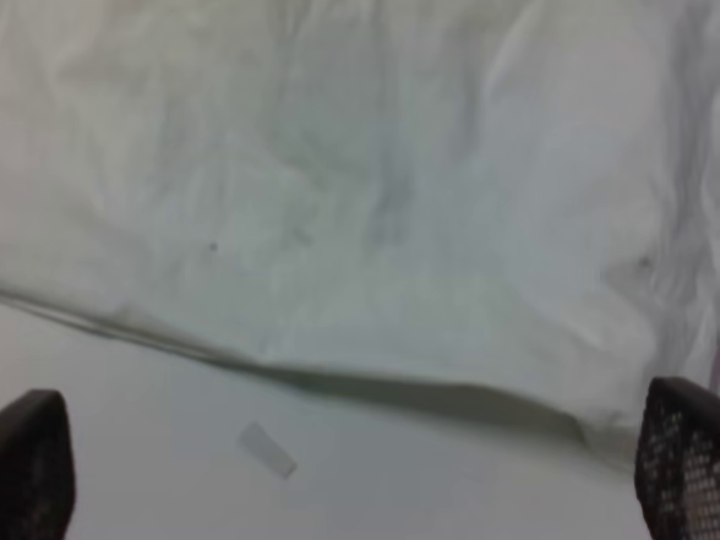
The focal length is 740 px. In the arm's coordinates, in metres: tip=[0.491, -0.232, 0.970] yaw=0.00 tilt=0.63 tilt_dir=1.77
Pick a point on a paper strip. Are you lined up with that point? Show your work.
Paper strip: at (267, 450)
Spot straight below the gripper: (407, 430)
Error right in the picture: about -0.067 m
Error up in the picture: about -0.009 m
Picture right, in the arm's axes = (cos(yaw), sin(yaw)) = (cos(0.00), sin(0.00)) = (1.000, 0.000)
Picture up, in the arm's axes = (-sin(yaw), cos(yaw)) = (0.000, 1.000)
Move = error right * picture right + error up * picture up = -0.067 * (1.000, 0.000) + (-0.009) * (0.000, 1.000) = (-0.067, -0.009) m
New position = tip + move = (0.491, -0.232) + (-0.067, -0.009) = (0.424, -0.241) m
Length of the move = sqrt((-0.067)^2 + (-0.009)^2) = 0.068 m
Lined up (within 0.02 m)? 0.068 >= 0.02, so no
